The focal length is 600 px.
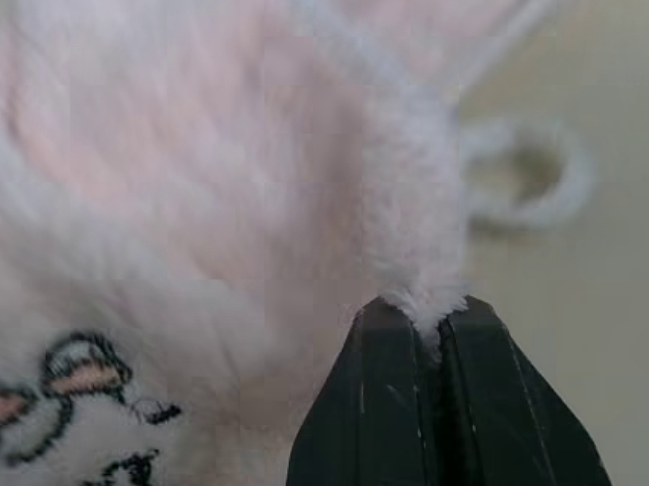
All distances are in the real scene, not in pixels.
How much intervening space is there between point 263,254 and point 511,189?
0.050 m

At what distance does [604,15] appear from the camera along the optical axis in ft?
0.505

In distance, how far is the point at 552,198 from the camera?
119 mm

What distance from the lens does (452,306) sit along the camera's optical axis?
0.086m

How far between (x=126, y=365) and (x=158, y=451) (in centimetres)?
1.6

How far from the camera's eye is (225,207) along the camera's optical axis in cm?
11.4

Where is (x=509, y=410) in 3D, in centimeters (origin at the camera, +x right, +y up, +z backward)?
(2.1, -1.9, -6.5)

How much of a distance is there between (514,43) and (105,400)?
0.401 feet

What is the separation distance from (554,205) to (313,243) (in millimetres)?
50

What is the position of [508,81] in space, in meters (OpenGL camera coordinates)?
(0.043, 0.038, -0.137)

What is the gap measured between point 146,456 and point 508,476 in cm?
6.7

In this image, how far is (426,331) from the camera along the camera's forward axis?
8.2 cm

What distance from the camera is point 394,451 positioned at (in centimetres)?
6.2

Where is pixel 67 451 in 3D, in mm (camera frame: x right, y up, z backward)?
(-45, -36, -105)

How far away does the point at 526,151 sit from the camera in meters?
0.124

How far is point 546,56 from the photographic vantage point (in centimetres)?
14.5

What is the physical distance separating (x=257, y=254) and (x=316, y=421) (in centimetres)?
4.7

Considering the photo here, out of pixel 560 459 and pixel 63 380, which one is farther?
pixel 63 380

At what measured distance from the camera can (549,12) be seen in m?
0.153
